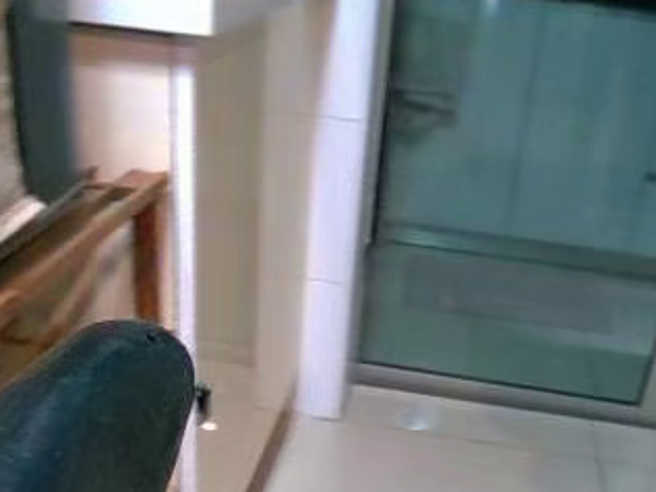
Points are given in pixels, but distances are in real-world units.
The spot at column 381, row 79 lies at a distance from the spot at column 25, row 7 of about 749 mm.
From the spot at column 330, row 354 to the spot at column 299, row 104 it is 430 mm.
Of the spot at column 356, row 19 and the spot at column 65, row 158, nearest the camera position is the spot at column 65, row 158.
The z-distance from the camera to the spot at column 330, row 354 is 1322 mm.
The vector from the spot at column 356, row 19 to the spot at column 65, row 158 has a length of 631 mm.
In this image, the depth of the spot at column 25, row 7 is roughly 539 mm.
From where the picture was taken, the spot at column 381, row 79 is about 1233 mm away.
